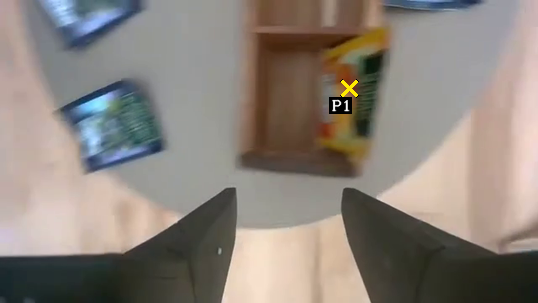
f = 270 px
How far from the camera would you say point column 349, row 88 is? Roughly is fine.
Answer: 16cm.
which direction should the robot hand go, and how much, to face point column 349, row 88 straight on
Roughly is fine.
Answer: Right by 4cm and up by 4cm.
